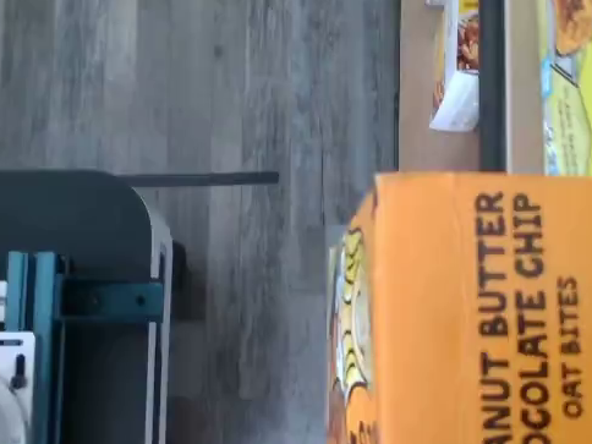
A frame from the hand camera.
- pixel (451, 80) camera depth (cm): 86.4
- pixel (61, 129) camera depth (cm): 113.9
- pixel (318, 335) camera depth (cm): 104.7
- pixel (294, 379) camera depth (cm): 103.6
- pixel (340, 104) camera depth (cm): 111.7
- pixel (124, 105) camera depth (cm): 113.9
